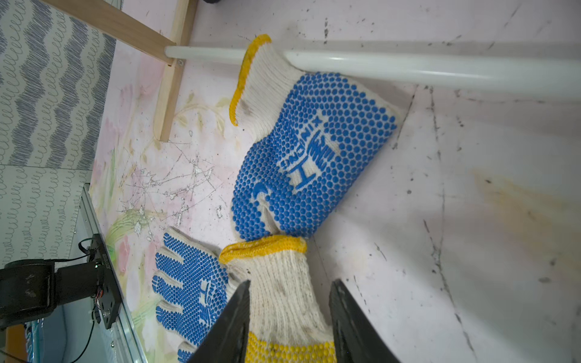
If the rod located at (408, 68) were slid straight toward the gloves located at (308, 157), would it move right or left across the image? left
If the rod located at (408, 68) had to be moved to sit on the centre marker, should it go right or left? left
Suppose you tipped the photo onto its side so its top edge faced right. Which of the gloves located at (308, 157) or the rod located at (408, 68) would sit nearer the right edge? the rod
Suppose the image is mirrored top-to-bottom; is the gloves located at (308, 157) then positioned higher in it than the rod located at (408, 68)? yes
